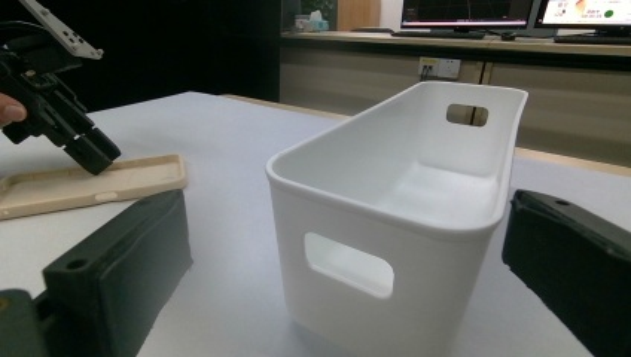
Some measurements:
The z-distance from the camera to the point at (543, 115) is 1.29 meters.
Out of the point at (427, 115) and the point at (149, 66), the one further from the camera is the point at (149, 66).
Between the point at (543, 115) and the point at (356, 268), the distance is 1.42 meters.
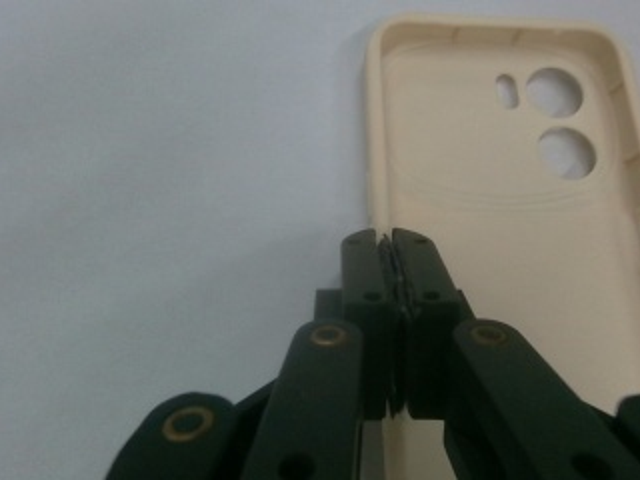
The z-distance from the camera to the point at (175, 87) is 0.12 meters.
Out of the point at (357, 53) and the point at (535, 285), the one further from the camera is the point at (357, 53).
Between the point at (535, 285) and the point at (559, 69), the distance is 0.07 meters.
